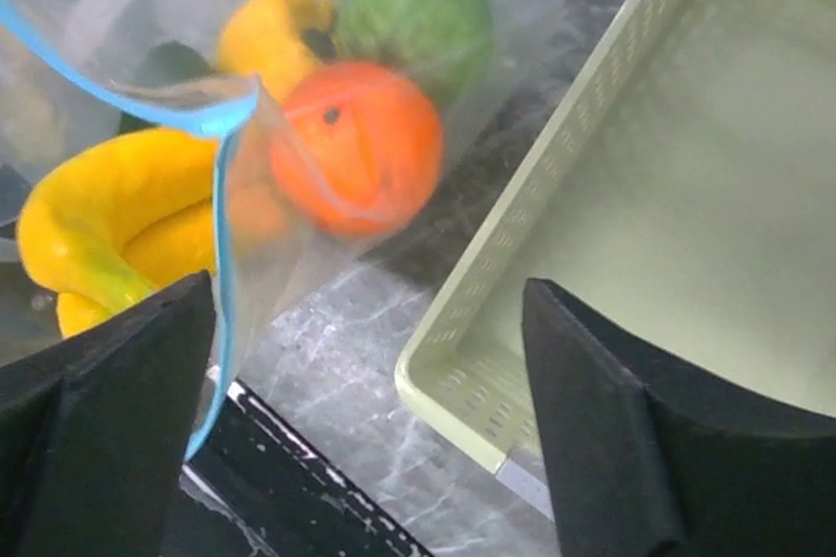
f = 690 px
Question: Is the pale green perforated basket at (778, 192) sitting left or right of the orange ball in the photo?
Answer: right

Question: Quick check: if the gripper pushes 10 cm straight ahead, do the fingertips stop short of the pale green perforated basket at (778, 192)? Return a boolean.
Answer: true

